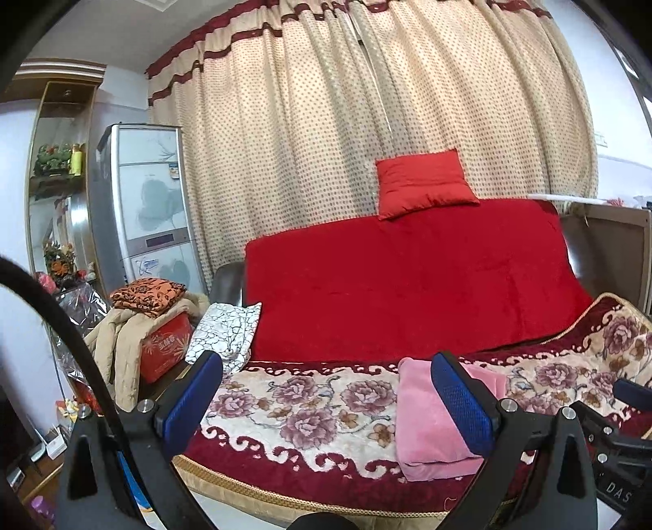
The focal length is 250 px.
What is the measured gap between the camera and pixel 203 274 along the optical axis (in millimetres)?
1393

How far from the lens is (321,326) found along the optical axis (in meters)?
0.888

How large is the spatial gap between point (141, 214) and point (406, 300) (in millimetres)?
1310

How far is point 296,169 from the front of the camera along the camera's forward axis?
1142mm

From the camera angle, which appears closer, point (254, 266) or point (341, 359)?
point (341, 359)

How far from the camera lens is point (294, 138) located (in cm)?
109.3

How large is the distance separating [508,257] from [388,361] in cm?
55.2

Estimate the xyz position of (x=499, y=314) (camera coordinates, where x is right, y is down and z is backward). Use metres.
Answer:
(0.560, 0.111, -0.658)

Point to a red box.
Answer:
[165, 347]

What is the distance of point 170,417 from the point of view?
6.5 centimetres

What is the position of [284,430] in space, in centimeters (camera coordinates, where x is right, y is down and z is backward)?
(-9.5, 35.2, -50.8)

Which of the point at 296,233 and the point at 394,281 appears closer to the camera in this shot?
the point at 394,281

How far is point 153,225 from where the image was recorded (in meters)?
1.084

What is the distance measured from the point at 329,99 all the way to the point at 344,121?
0.157 m

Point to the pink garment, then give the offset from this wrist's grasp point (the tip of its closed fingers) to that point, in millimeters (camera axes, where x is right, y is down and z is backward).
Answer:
(428, 428), offset (172, 211, -206)

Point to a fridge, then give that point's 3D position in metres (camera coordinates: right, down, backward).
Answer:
(143, 204), at (-0.956, -0.399, -1.016)

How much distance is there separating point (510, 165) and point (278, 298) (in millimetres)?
1220

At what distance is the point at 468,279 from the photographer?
0.746 meters

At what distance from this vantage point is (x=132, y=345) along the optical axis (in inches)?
23.66

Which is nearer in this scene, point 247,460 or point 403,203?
point 247,460
